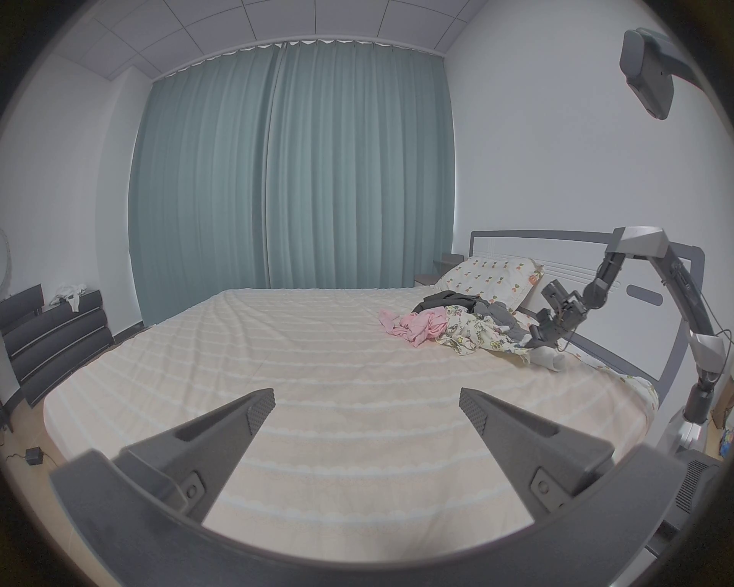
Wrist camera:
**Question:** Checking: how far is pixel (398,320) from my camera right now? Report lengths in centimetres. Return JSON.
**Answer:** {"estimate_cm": 85.4}

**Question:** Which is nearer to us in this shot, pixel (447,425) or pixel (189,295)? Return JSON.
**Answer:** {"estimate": "pixel (447,425)"}

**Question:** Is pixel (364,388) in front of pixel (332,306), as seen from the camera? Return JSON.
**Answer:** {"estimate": true}

